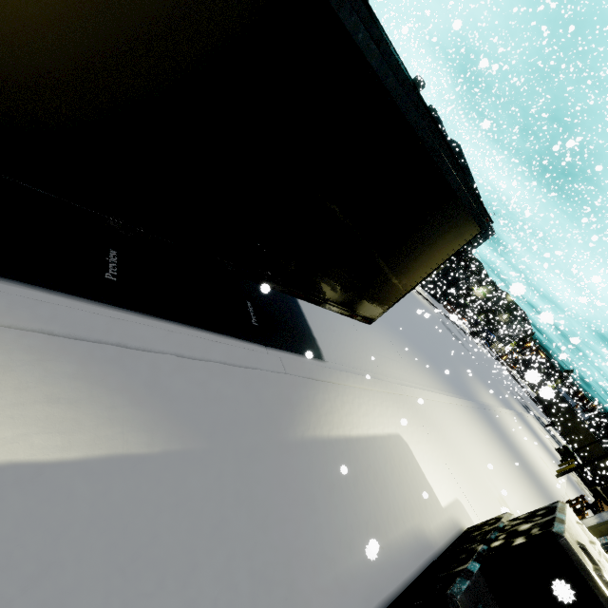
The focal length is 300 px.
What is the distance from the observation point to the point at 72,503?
2.12m

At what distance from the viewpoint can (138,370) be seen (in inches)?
123

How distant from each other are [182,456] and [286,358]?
260 centimetres

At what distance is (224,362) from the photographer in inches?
162

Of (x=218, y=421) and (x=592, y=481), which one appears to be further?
(x=592, y=481)

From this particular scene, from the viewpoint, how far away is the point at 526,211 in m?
10.3

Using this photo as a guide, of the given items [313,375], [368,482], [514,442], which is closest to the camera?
[368,482]

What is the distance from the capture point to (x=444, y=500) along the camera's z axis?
6.19 metres

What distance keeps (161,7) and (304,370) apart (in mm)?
4766

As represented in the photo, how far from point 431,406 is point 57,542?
9.89 m

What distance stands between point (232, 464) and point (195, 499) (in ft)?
1.80

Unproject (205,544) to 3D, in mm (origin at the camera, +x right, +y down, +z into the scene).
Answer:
(-826, 2024, 2555)

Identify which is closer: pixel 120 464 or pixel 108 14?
pixel 108 14

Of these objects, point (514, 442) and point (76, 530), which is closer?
point (76, 530)

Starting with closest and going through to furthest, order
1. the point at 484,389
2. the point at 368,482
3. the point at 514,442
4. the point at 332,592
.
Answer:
the point at 332,592, the point at 368,482, the point at 514,442, the point at 484,389

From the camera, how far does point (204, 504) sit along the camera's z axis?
2748 millimetres

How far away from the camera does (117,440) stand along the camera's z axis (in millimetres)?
2574

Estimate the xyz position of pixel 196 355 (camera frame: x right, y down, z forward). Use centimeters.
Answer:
(-135, 65, 382)

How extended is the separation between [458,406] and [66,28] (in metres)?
14.5

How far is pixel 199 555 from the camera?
247 centimetres

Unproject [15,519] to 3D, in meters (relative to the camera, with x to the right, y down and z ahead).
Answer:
(-1.79, 1.34, 1.89)

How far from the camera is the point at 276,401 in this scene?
4418 millimetres

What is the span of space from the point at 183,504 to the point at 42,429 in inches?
49.7
